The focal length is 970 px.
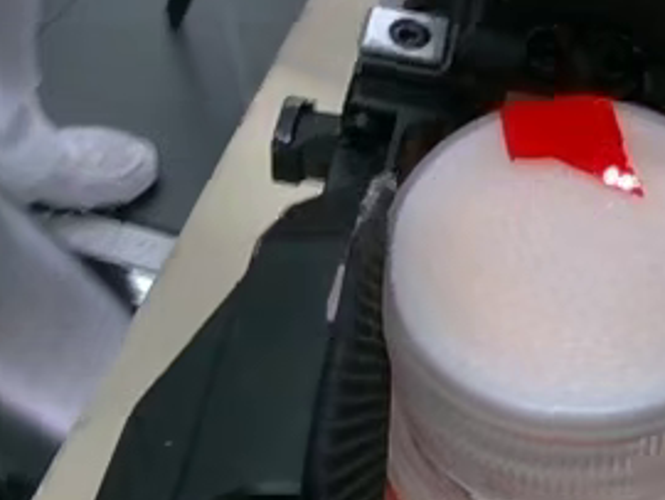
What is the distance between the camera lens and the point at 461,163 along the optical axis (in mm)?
100

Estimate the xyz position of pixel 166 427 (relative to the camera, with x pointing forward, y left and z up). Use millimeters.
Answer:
(68, 11, -12)

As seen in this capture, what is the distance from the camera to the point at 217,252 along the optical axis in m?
0.30

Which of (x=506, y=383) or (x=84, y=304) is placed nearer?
(x=506, y=383)

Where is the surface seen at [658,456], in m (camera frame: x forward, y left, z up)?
(0.082, -0.028, -0.018)

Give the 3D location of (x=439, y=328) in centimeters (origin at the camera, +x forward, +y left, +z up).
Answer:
(8.4, -0.9, -0.7)

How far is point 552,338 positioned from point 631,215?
1.7cm

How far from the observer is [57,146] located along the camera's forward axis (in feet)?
3.38

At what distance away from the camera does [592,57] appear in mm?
118

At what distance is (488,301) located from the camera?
0.276 feet

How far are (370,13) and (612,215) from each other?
49 millimetres

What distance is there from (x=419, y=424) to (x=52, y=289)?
47.1cm

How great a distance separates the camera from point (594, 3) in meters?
0.12

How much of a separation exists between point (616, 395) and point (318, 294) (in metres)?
0.03

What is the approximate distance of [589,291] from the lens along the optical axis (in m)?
0.08

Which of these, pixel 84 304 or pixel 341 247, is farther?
pixel 84 304

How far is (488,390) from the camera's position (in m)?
0.08

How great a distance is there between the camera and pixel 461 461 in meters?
0.09

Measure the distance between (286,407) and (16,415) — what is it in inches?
19.23

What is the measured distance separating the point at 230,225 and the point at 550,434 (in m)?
0.24
